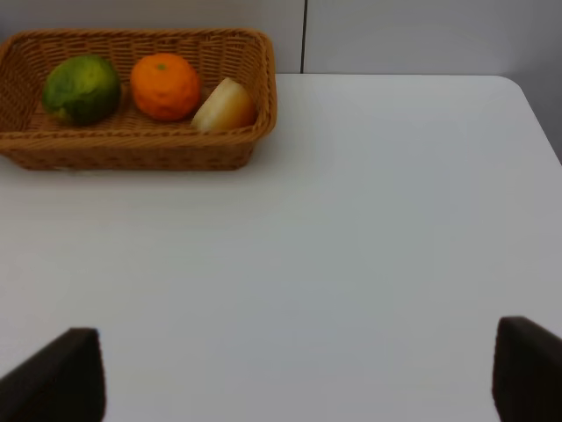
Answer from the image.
**Which 3D move takes the green fruit seen at (82, 87) to the tan basket seen at (127, 141), stated as camera left/right, up/down and forward/back distances?**
Right by 59 mm, down by 60 mm and back by 53 mm.

**Based on the photo, is the orange seen at (164, 81) too wide to grip with fingers that open to 55 mm?**
Yes.

**Which way, right or left, should the orange seen at (164, 81) be shifted to be centred horizontally in the image?**
Right.

